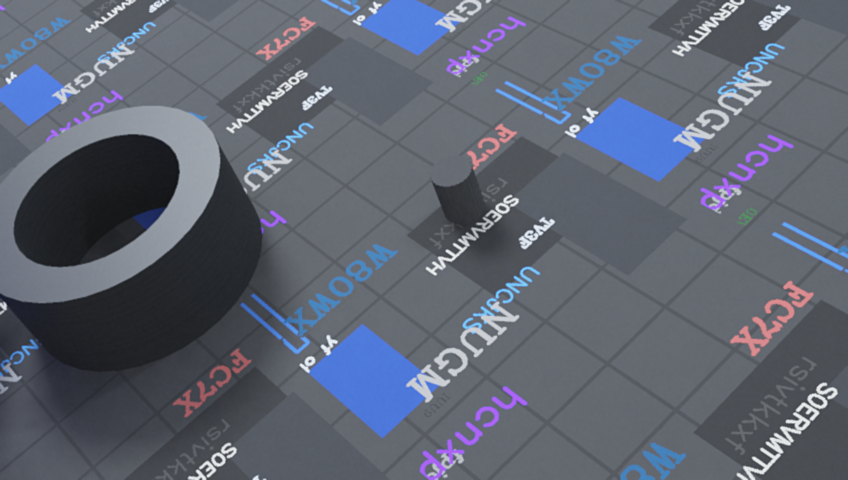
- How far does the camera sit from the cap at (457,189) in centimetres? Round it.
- 47 cm
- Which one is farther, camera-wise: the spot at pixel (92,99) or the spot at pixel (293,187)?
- the spot at pixel (92,99)
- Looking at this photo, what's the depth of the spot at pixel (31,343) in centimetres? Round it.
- 51 cm
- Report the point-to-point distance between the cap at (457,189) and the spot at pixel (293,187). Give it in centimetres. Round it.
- 9 cm
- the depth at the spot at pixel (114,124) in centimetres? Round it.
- 52 cm
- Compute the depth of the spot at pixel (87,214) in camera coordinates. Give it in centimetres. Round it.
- 53 cm
